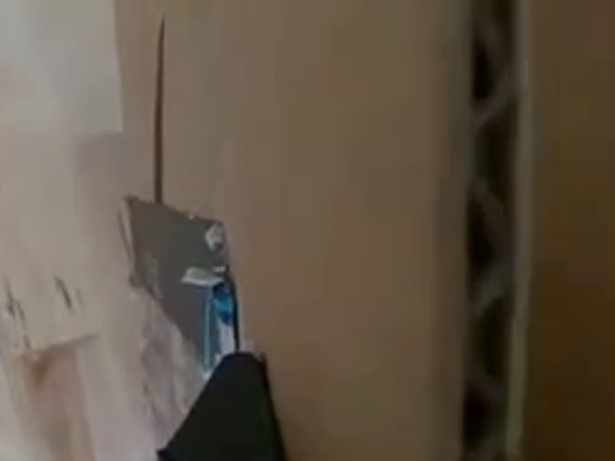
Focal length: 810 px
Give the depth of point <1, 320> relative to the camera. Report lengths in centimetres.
About 32 cm
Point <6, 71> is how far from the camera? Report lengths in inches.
About 13 in
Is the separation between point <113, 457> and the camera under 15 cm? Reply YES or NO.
NO
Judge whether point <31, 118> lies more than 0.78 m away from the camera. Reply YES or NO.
NO
